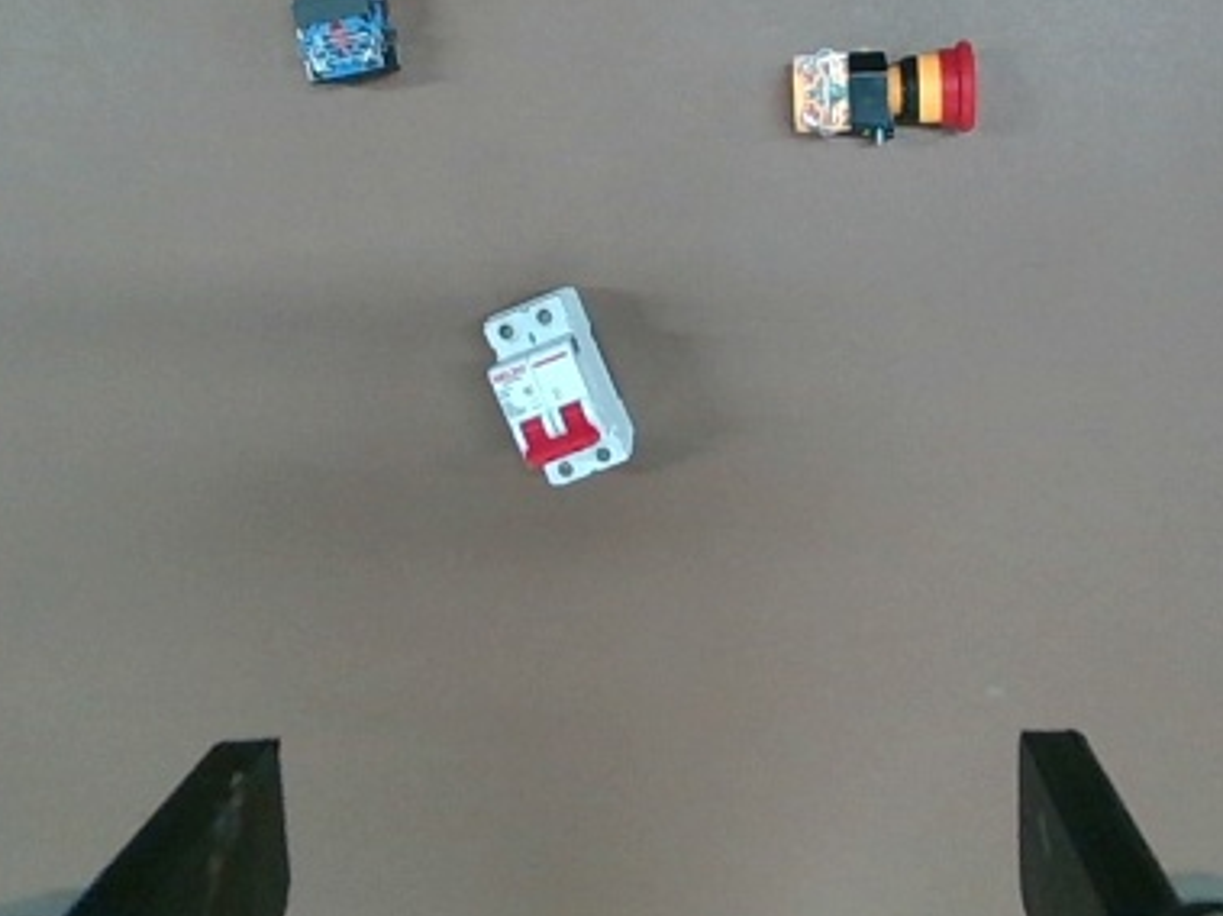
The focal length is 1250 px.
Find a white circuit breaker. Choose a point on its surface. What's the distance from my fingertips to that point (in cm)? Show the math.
Where the fingertips would meet: pixel (650, 756), depth ≈ 16.4 cm
White circuit breaker: pixel (566, 411), depth ≈ 50.5 cm
Ahead = object depth − fingertip depth = 50.5 − 16.4 = 34.1 cm
Right of the fingertips ≈ -5.7 cm
Down from the fingertips ≈ -1.6 cm
Distance = √(ahead² + right² + down²) = √(34.1² + (-5.7)² + (-1.6)²) = 34.6 cm
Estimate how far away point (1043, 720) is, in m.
0.587
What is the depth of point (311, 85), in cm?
55.5
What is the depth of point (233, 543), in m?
0.587
